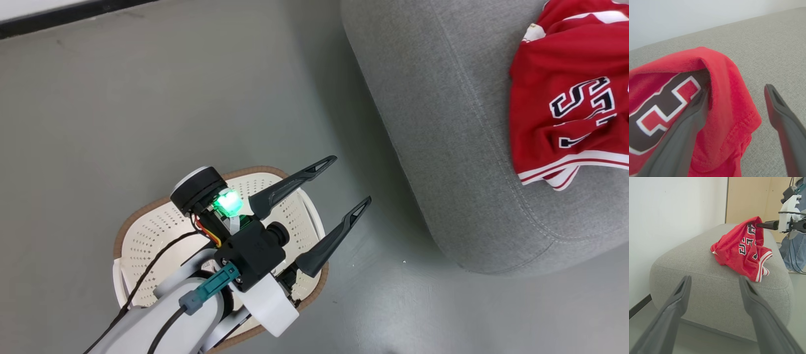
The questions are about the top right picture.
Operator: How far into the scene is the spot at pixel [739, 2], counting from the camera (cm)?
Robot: Measured from the camera, the spot at pixel [739, 2] is 64.6 cm away.
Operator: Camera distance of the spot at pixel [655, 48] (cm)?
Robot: In this image, the depth of the spot at pixel [655, 48] is roughly 37.6 cm.
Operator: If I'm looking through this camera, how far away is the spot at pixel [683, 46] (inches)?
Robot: The spot at pixel [683, 46] has a depth from the camera of 14.1 in.
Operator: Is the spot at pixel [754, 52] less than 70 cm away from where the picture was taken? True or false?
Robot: true
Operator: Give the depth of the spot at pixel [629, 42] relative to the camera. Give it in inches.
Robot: The z-distance from the camera to the spot at pixel [629, 42] is 21.7 in.
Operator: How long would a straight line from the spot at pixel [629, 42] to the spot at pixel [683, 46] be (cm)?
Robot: The estimated distance from the spot at pixel [683, 46] to the spot at pixel [629, 42] is 31.7 cm.
